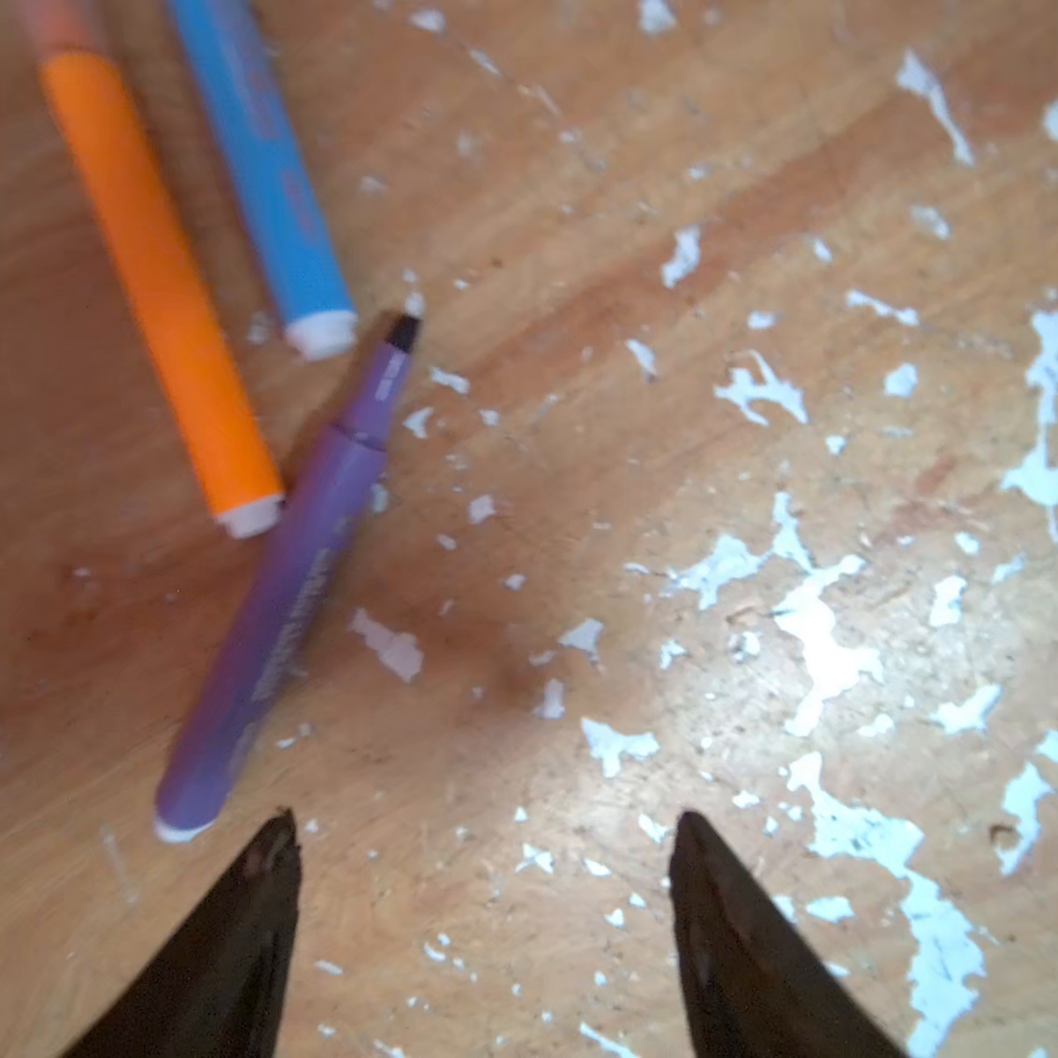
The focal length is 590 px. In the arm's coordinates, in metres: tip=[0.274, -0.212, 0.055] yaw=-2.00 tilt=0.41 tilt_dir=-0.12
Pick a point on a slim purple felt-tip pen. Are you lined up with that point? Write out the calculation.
Slim purple felt-tip pen: pixel (331, 494)
Going straight down, the gripper lands at: (491, 728)
Error right in the image ≈ -0.034 m
Error up in the image ≈ 0.052 m
Image right, in the arm's axes = (cos(yaw), sin(yaw)) = (cos(-2.00), sin(-2.00)) = (-0.416, -0.909)
Image up, in the arm's axes = (-sin(yaw), cos(yaw)) = (0.909, -0.416)
Move = error right · image right + error up · image up = -0.034 · (-0.416, -0.909) + 0.052 · (0.909, -0.416) = (0.061, 0.009) m
Target = tip + move = (0.274, -0.212) + (0.061, 0.009) = (0.335, -0.203) m
Length of the move = √(0.061² + 0.009²) = 0.062 m
Lined up (within 0.02 m)? 0.062 ≥ 0.02, so no
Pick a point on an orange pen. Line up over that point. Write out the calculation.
Orange pen: pixel (91, 100)
Going straight down, the gripper lands at: (491, 728)
Error right in the image ≈ -0.082 m
Error up in the image ≈ 0.127 m
Image right, in the arm's axes = (cos(yaw), sin(yaw)) = (cos(-2.00), sin(-2.00)) = (-0.416, -0.909)
Image up, in the arm's axes = (-sin(yaw), cos(yaw)) = (0.909, -0.416)
Move = error right · image right + error up · image up = -0.082 · (-0.416, -0.909) + 0.127 · (0.909, -0.416) = (0.150, 0.022) m
Target = tip + move = (0.274, -0.212) + (0.150, 0.022) = (0.424, -0.190) m
Length of the move = √(0.150² + 0.022²) = 0.152 m
Lined up already (within 0.02 m)? 0.152 ≥ 0.02, so no
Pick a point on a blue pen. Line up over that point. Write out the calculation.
Blue pen: pixel (267, 148)
Going straight down, the gripper lands at: (491, 728)
Error right in the image ≈ -0.045 m
Error up in the image ≈ 0.117 m
Image right, in the arm's axes = (cos(yaw), sin(yaw)) = (cos(-2.00), sin(-2.00)) = (-0.416, -0.909)
Image up, in the arm's axes = (-sin(yaw), cos(yaw)) = (0.909, -0.416)
Move = error right · image right + error up · image up = -0.045 · (-0.416, -0.909) + 0.117 · (0.909, -0.416) = (0.125, -0.008) m
Target = tip + move = (0.274, -0.212) + (0.125, -0.008) = (0.399, -0.220) m
Length of the move = √(0.125² + (-0.008)²) = 0.125 m
Lined up already (within 0.02 m)? 0.125 ≥ 0.02, so no
